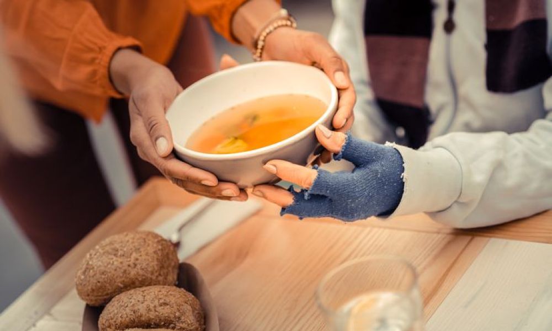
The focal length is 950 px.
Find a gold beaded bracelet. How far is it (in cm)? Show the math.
Location: (271, 28)
Edge pixels: (253, 58), (288, 14)
Apparent span = √((288 - 253)² + (58 - 14)²) = 56 px
Physical span ≈ 6.0 cm
Depth = focal length × physical span / apparent span = 950 × 6.0 / 56 = 101.8 cm
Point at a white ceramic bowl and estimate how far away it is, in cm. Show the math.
Location: (241, 92)
Edge pixels: (173, 140), (335, 89)
Apparent span = √((335 - 173)² + (140 - 89)²) = 170 px
Physical span ≈ 15.5 cm
Depth = focal length × physical span / apparent span = 950 × 15.5 / 170 = 86.6 cm
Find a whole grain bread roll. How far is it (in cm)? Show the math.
Location: (126, 266)
Edge pixels: (75, 283), (174, 250)
Apparent span = √((174 - 75)² + (283 - 250)²) = 104 px
Physical span ≈ 9.0 cm
Depth = focal length × physical span / apparent span = 950 × 9.0 / 104 = 82.2 cm
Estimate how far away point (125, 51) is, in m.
1.01
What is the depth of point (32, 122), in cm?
124.2
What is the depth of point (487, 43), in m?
0.94
